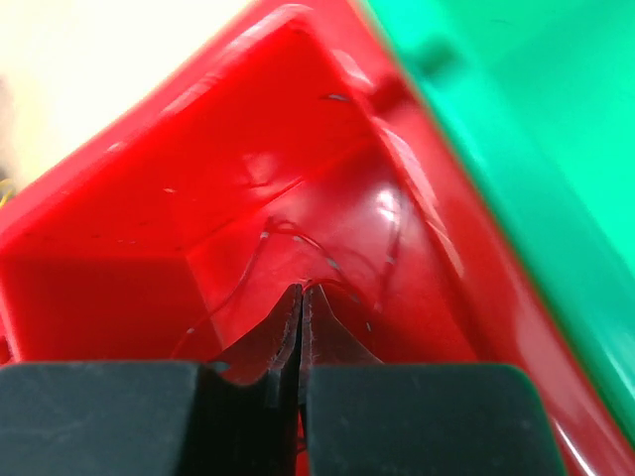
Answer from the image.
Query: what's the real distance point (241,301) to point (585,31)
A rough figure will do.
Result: 15 cm
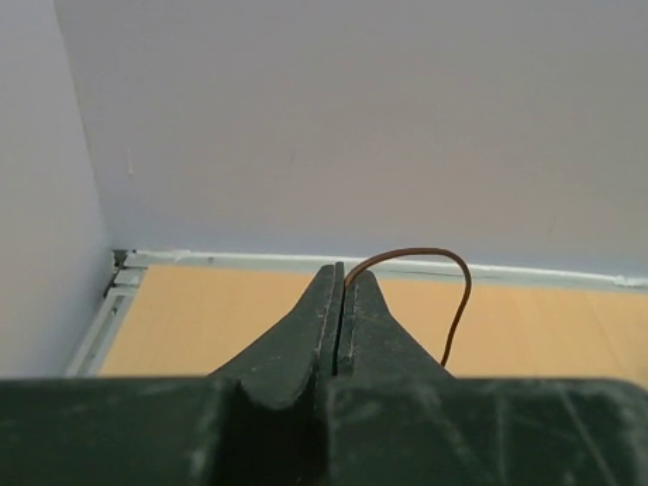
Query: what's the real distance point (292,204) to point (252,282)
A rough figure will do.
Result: 10 cm
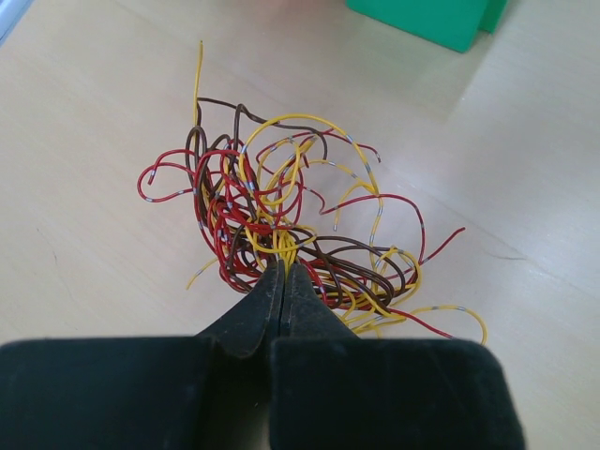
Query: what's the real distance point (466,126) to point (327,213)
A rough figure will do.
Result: 12 cm
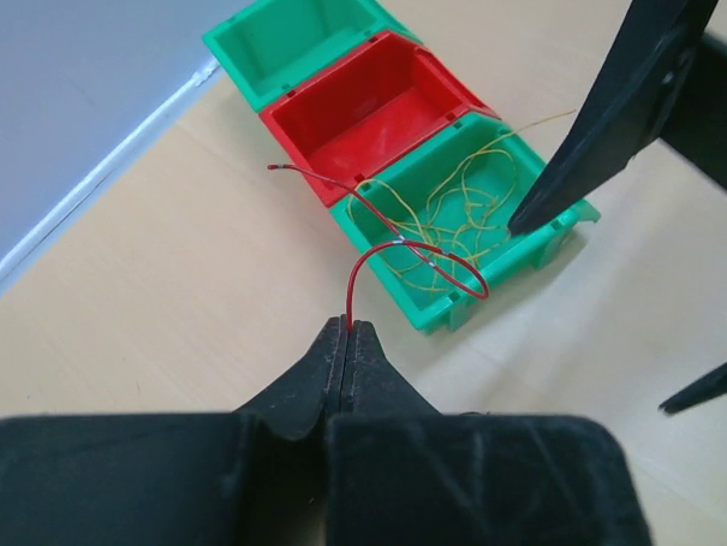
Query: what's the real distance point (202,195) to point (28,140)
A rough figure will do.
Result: 17 cm
